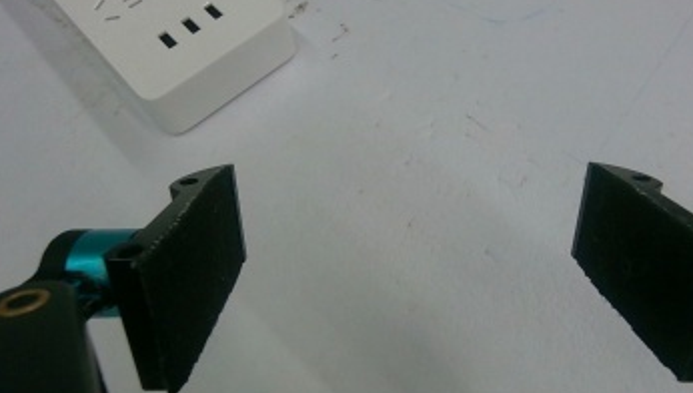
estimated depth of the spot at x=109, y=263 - 70 millimetres.
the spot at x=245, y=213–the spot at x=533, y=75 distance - 171 millimetres.
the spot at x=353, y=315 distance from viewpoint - 188 millimetres.
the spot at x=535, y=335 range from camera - 177 millimetres.
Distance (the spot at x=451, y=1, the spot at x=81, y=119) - 222 millimetres.
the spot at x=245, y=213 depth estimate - 213 millimetres.
